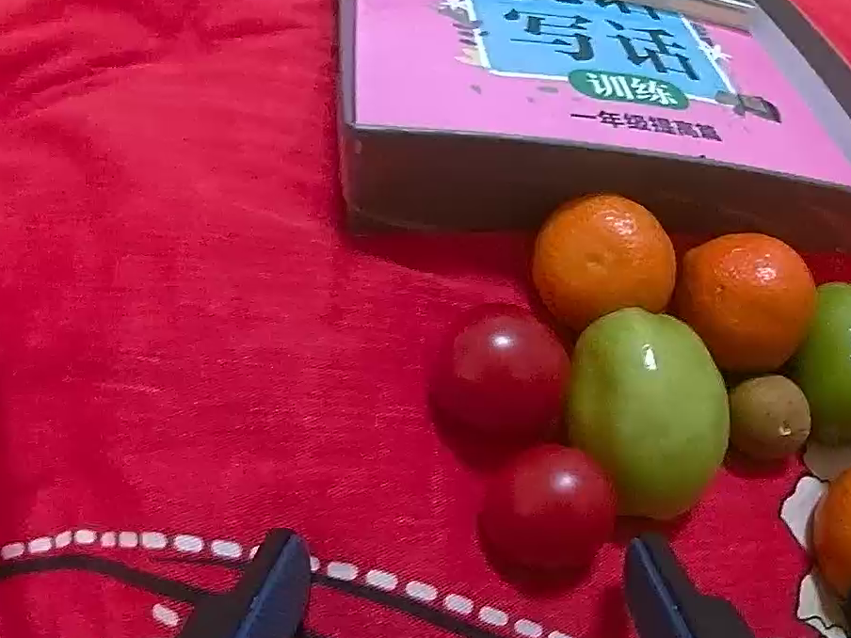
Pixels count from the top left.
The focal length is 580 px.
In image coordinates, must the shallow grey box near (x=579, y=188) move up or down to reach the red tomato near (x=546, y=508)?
down
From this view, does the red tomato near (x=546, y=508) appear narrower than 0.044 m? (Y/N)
Y
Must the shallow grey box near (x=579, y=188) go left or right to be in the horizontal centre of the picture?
left
